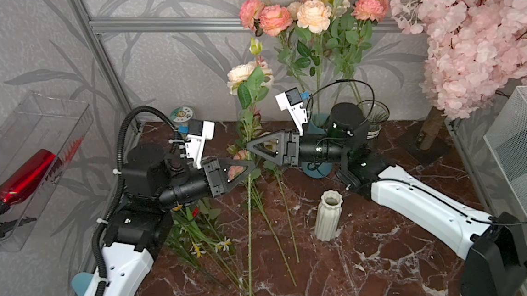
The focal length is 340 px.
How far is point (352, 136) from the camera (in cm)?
58.0
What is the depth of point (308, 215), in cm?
99.3
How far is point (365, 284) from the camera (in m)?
0.869
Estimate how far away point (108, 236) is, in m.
0.501
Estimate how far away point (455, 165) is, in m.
1.121
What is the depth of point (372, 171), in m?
0.598
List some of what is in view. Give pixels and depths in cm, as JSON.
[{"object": "small white yellow flowers", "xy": [194, 250], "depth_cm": 85.3}]
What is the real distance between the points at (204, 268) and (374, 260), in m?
0.452
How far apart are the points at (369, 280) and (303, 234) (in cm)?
21.0
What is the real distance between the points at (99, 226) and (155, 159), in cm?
13.8
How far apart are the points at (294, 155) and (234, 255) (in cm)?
42.8
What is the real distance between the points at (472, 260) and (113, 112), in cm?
111.6
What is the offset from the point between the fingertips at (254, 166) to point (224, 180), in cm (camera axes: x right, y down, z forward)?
-5.2, 2.4, -3.3
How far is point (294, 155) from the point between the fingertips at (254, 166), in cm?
8.3
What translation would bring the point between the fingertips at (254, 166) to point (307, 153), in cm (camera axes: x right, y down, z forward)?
10.1, -2.5, -0.5
